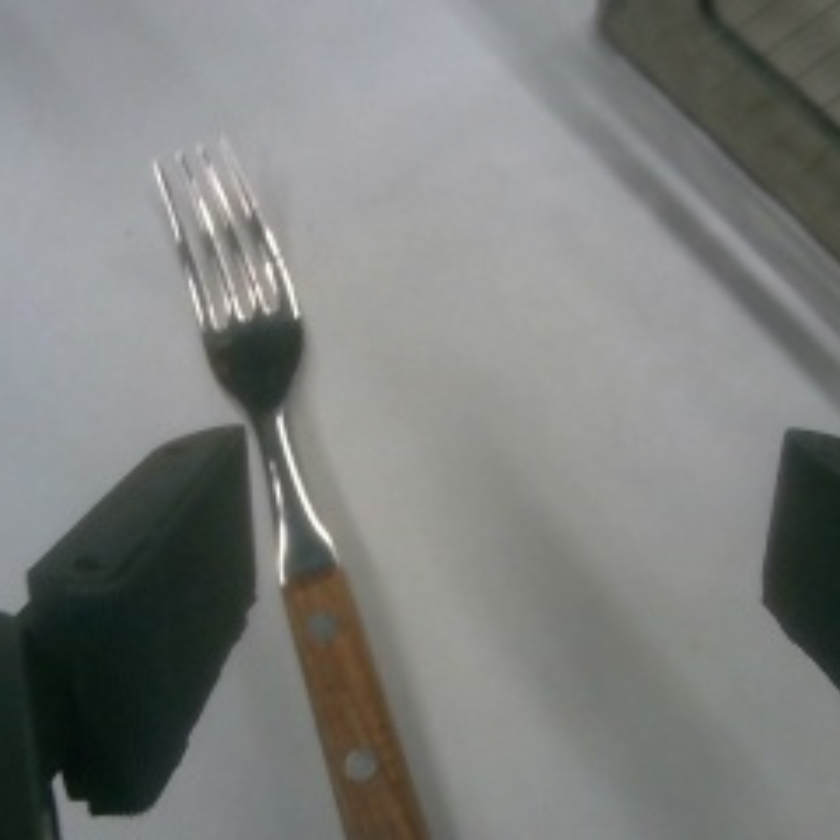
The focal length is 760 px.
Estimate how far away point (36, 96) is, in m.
0.209
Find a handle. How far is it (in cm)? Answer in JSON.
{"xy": [365, 768], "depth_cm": 14.4}
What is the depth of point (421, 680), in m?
0.160
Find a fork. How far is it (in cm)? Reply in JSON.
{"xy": [246, 313], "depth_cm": 18.5}
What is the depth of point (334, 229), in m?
0.190
